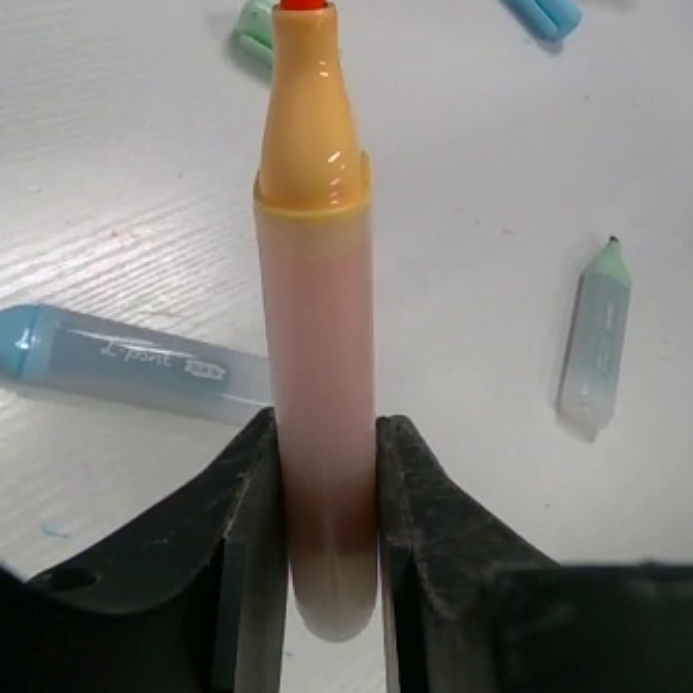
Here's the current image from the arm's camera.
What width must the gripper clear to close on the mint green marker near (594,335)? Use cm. roughly 2.5 centimeters
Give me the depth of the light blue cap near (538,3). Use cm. roughly 42.9 centimeters
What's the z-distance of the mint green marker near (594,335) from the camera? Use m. roughly 0.350 meters
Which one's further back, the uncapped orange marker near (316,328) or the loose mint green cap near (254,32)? the loose mint green cap
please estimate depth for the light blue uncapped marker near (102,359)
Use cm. roughly 23.9 centimeters
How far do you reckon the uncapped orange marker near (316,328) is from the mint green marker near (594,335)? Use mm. roughly 271 millimeters
